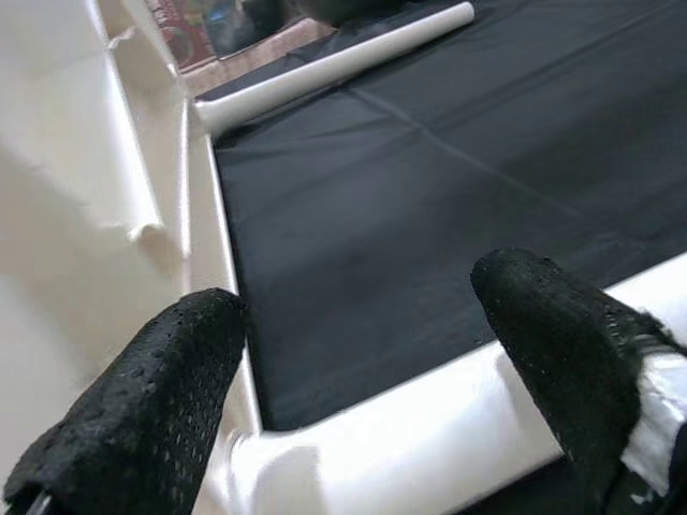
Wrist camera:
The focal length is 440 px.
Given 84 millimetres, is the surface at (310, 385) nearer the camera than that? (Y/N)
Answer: N
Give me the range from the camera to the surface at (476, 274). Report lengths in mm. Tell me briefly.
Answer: Close to 104 millimetres.
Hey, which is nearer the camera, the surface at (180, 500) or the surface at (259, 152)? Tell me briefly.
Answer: Looks like the surface at (180, 500).
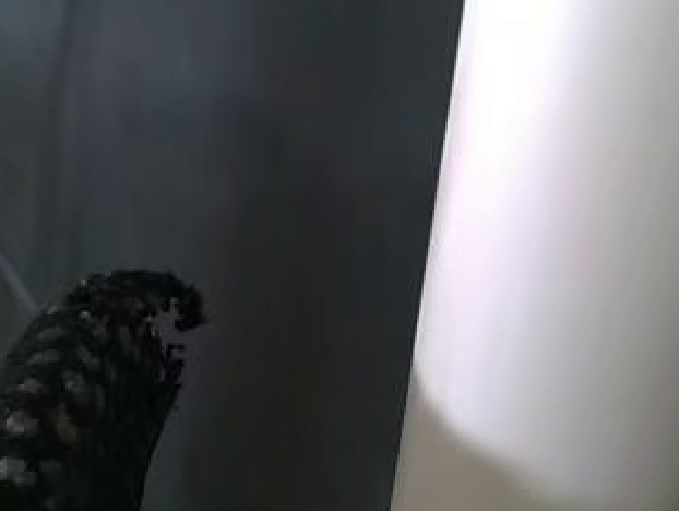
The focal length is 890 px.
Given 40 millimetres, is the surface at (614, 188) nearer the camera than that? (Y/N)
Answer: N
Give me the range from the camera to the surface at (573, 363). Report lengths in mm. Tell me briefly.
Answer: Close to 69 millimetres.
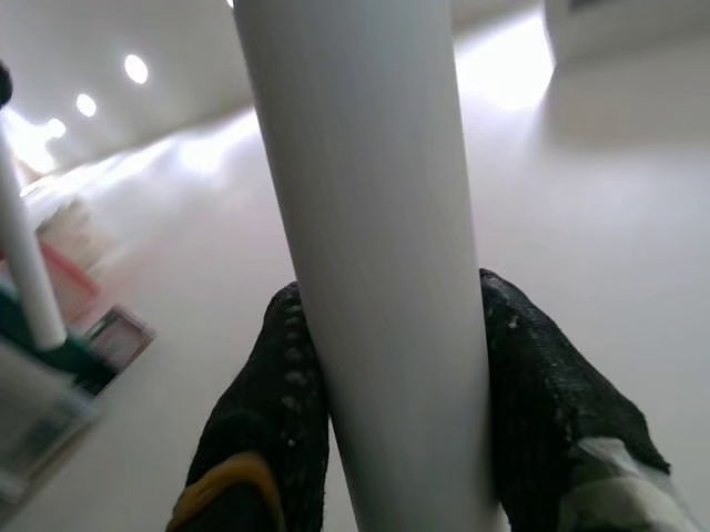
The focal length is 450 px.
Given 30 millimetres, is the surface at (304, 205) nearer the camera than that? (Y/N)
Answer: N
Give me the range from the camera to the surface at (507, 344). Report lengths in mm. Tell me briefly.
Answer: Close to 70 millimetres.
